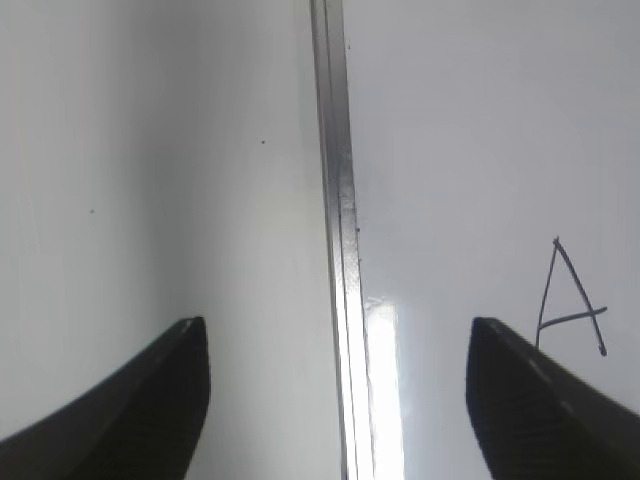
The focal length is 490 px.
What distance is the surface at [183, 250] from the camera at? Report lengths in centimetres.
Somewhere near 31.4 cm.

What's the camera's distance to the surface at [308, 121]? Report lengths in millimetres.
Its depth is about 312 mm.

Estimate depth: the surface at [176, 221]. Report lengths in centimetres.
That's 31.3 cm.

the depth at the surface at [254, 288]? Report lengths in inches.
Roughly 12.5 in.

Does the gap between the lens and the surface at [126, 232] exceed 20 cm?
yes

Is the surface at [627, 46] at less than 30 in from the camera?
yes

